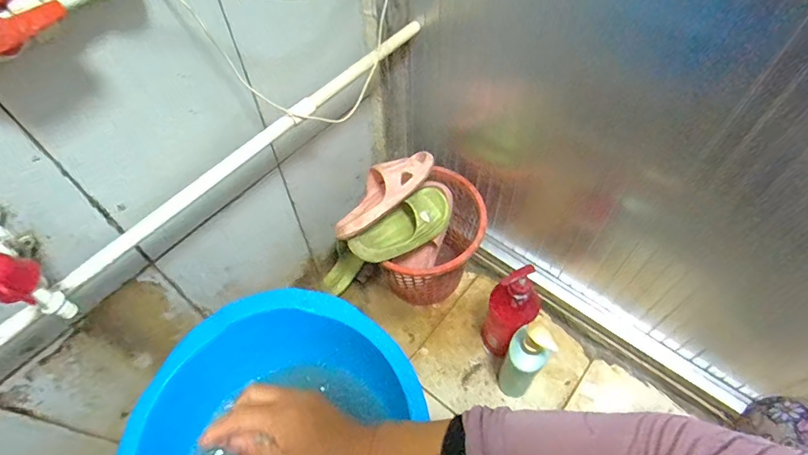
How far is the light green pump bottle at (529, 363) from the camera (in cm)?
79.5
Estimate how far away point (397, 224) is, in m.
0.820
